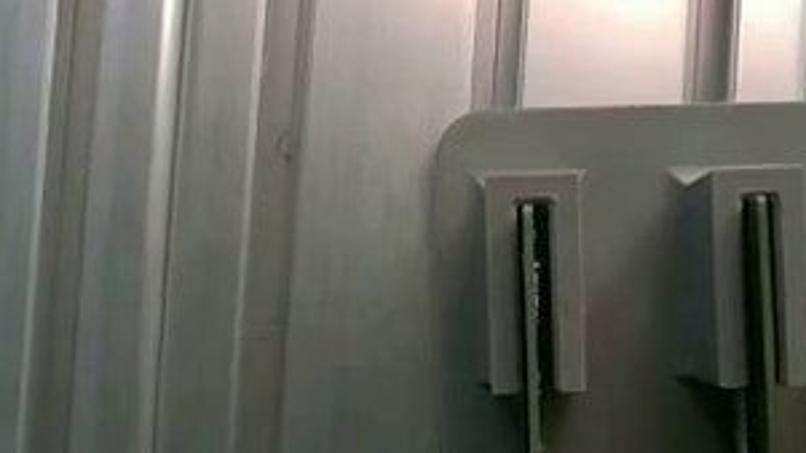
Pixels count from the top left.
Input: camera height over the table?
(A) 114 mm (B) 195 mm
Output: B
